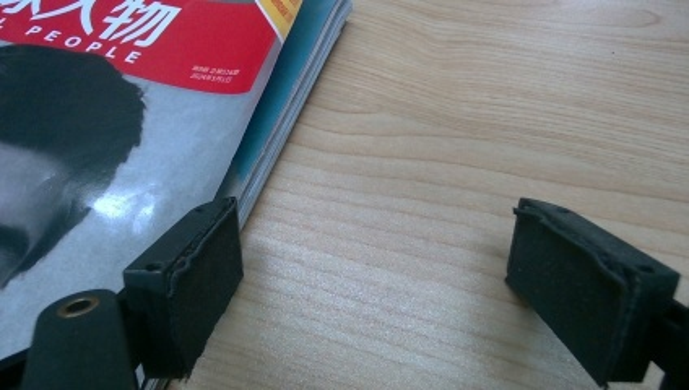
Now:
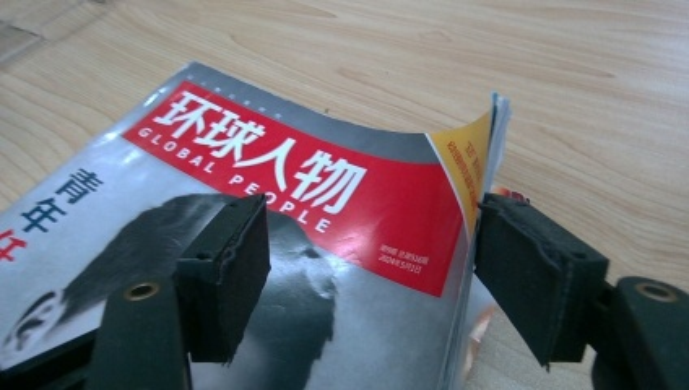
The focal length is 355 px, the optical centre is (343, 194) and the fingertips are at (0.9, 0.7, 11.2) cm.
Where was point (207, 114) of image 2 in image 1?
out of view
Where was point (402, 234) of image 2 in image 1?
[214, 56]
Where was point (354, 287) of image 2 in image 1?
[164, 102]
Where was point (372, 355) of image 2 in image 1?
[180, 148]
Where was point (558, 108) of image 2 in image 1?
out of view
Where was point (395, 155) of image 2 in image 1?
out of view
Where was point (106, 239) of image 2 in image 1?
out of view
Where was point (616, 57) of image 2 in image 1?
out of view
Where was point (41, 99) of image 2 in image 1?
out of view
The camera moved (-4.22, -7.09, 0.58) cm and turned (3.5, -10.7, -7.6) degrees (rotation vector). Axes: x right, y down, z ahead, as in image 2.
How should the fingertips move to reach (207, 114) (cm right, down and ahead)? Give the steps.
In image 1: out of view, so can't triangulate
Estimated depth ≈ 20.4 cm
Right of the camera = (x - centre x) * depth / focal length = (207 - 343) * 20.4 / 355 = -7.8 cm
Down from the camera = (y - centre y) * depth / focal length = (114 - 194) * 20.4 / 355 = -4.6 cm
Offset = (right, down, depth) - fingertips = (-7.8, -4.6, 20.4) - (0.9, 0.7, 11.2) = (-8.7, -5.3, 9.2) cm
Would closing now pinch that exact spot? no
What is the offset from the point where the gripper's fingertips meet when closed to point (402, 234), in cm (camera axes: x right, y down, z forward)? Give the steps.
In image 1: (214, 56)
Lens distortion: small
With the camera's turn undone = (214, 56) rotated by (-3.5, 10.7, 7.6) degrees = (303, 75)
Disparity in y = 75 - 234 = -159 px
Pixels from centre = 75 - 194 = -119 px
Depth = (focal length * move down - pixels from centre * move ahead) / disparity = (355 * (-7.09) - (-119) * 0.58) / (-159) = (-2516.95 - (-69.02)) / (-159) = -2447.93 / (-159) = 15.4 cm
Right of the camera = (x - centre x) * depth / focal length = (402 - 343) * 15.4 / 355 = 2.6 cm
Down from the camera = (y - centre y) * depth / focal length = (234 - 194) * 15.4 / 355 = 1.7 cm
Offset = (right, down, depth) - fingertips = (2.6, 1.7, 15.4) - (0.9, 0.7, 11.2) = (1.7, 1.0, 4.2) cm
Would closing now pinch that exact spot? no
